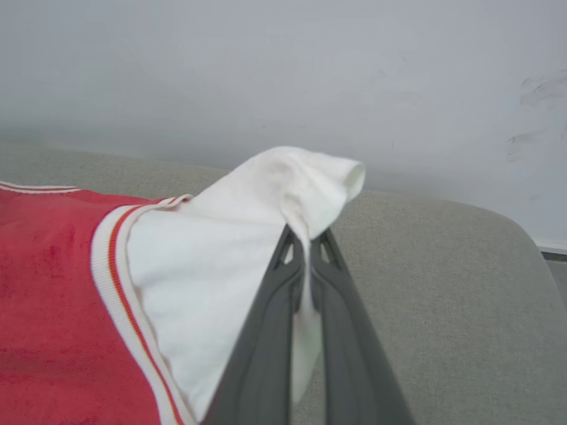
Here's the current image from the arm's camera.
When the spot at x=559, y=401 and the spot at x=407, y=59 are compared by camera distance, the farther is the spot at x=407, y=59.
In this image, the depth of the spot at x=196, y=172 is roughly 39cm.
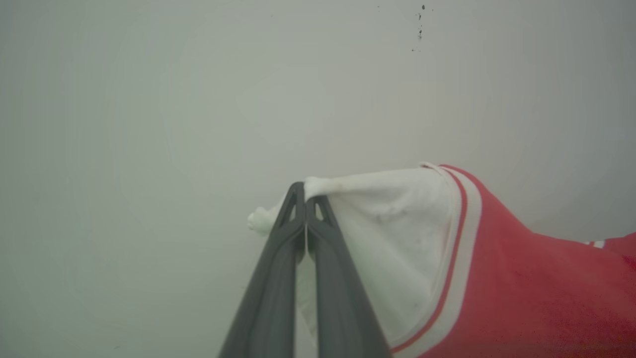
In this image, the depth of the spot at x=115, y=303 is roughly 36cm.
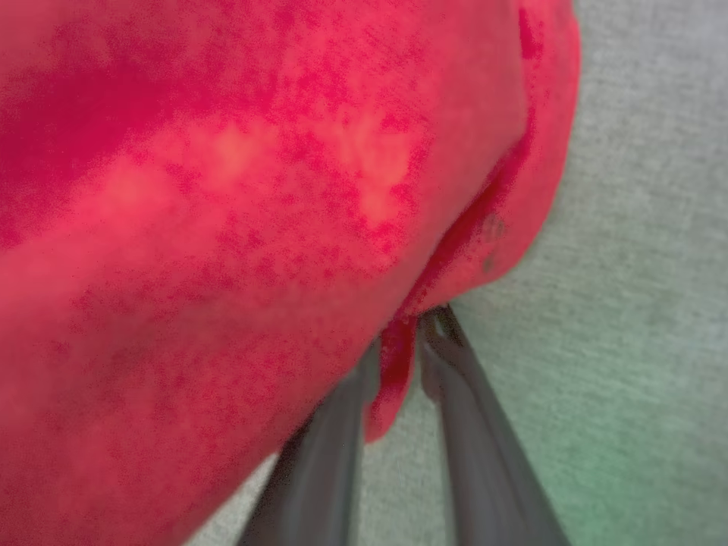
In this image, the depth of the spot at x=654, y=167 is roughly 8cm.
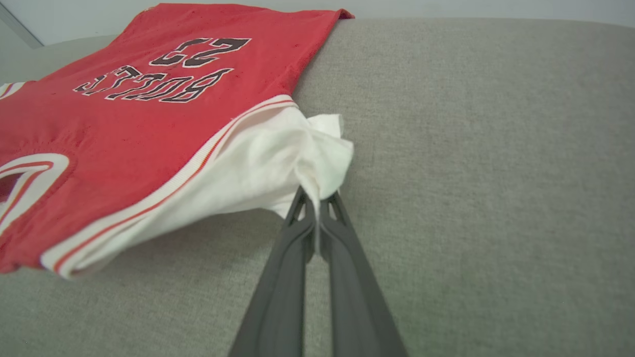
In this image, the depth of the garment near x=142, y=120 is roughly 21cm.
